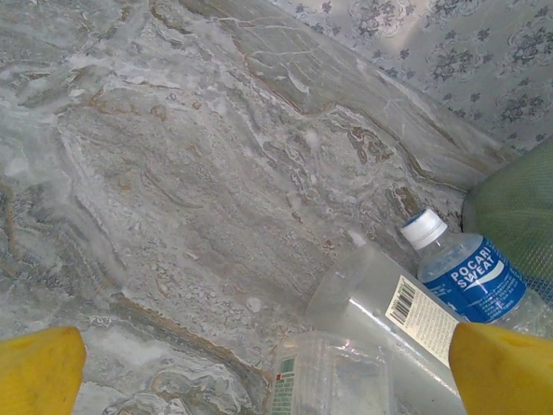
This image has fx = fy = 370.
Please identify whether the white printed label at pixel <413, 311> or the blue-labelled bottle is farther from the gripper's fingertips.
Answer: blue-labelled bottle
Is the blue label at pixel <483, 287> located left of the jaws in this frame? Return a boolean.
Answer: False
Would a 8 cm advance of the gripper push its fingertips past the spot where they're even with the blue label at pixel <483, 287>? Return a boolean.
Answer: False
